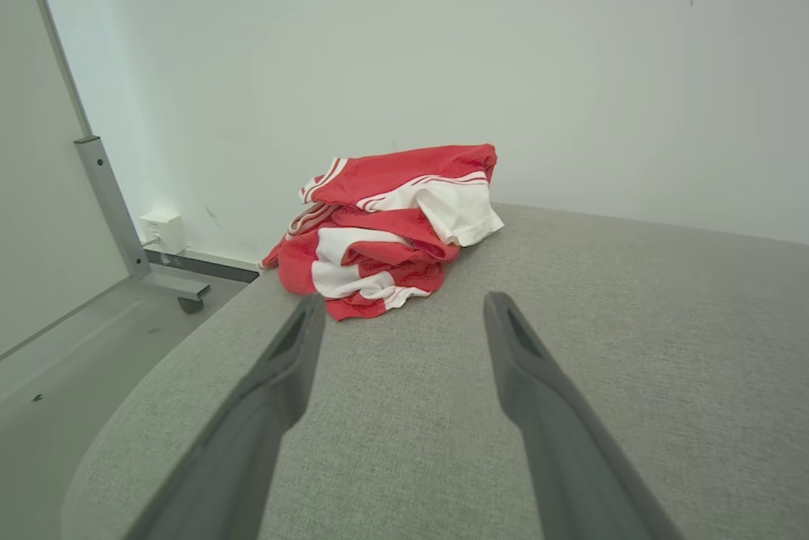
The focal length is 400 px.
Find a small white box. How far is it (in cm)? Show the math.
Pixel: (161, 222)
Opposite edges: (158, 211), (168, 252)
Size in pixels = √((168 − 158)² + (252 − 211)²) = 42 px
Actual size ≈ 9.7 cm
Depth = focal length × actual size / size in pixels = 400 × 9.7 / 42 = 92.4 cm
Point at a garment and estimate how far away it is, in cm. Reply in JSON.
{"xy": [401, 210], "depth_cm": 34.0}
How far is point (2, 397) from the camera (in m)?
0.676
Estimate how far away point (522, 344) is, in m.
0.087
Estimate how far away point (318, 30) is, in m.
0.638
